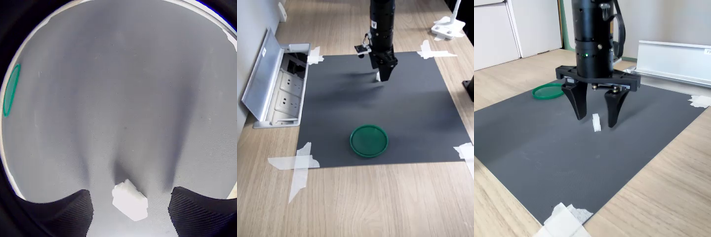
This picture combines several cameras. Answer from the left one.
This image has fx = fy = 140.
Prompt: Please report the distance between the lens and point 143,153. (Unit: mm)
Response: Approximately 85 millimeters.

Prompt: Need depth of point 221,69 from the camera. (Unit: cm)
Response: Maybe 7.6 centimeters.

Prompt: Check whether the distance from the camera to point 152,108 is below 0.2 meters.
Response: yes

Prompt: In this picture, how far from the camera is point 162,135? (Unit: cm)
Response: Close to 8.3 centimeters.

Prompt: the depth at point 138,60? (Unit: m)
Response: Around 0.085 meters.

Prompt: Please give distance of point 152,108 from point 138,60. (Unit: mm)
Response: About 34 millimeters, straight-line.

